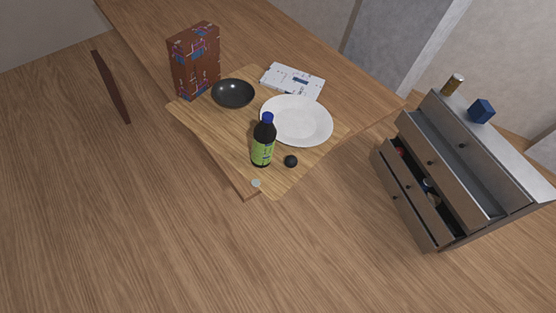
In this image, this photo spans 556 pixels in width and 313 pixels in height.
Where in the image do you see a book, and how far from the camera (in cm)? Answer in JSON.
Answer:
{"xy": [291, 81], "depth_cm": 102.6}

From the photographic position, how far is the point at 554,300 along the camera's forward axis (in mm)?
1583

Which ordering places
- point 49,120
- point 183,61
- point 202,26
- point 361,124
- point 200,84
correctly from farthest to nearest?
point 49,120
point 361,124
point 200,84
point 202,26
point 183,61

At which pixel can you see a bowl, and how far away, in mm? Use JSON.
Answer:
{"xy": [233, 92], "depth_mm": 941}

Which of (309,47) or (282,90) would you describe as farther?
(309,47)

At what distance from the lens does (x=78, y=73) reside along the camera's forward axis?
84.97 inches

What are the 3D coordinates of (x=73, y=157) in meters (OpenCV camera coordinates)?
(-1.327, 0.006, 1.680)

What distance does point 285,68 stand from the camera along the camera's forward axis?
1072 millimetres

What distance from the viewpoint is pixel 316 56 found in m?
1.19

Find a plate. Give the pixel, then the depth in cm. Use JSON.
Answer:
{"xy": [299, 120], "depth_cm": 90.6}

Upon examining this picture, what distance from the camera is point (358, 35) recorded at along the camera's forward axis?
226.2 centimetres

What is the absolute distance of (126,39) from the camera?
105.1 centimetres

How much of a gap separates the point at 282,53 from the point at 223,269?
114.7 centimetres

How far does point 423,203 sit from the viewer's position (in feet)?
5.26

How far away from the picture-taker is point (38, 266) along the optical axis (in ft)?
4.22

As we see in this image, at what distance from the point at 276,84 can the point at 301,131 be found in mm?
249

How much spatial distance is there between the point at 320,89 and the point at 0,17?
96.72 inches

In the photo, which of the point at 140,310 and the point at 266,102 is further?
the point at 140,310

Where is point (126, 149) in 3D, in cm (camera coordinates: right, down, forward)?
(-104.0, -4.5, 177.5)

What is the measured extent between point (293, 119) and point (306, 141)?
0.355ft

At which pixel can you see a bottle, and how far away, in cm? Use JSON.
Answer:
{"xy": [263, 141], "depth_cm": 66.7}
